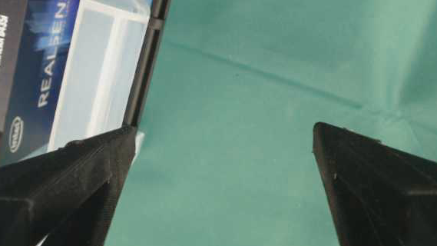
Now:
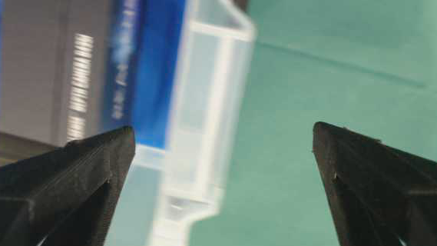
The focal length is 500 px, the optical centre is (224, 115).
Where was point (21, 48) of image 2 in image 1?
out of view
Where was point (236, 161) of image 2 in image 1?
[175, 168]
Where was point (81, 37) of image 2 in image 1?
[0, 17]
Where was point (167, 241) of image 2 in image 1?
hidden
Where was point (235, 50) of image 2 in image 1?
[129, 31]
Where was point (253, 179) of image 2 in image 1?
[190, 188]
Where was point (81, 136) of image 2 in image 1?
out of view
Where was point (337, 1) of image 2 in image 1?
[279, 17]
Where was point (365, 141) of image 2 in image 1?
on the gripper
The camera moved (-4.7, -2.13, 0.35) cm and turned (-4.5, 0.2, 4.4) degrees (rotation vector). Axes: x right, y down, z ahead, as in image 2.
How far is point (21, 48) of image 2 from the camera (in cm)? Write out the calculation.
Match in image 1: out of view, so can't triangulate
Depth: about 24.2 cm
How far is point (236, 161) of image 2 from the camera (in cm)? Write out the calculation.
Match in image 1: (175, 168)
Lens distortion: small
With the camera's turn undone = (175, 168) rotated by (4.5, -0.2, -4.4) degrees = (176, 132)
Shift in x = 176 - 236 = -60 px
Pixels from centre = 176 - 224 = -48 px
Depth = (focal length * move right - pixels from centre * move ahead) / shift = (500 * (-4.7) - (-48) * 0.35) / (-60) = (-2350 - (-16.8)) / (-60) = -2333.2 / (-60) = 38.9 cm
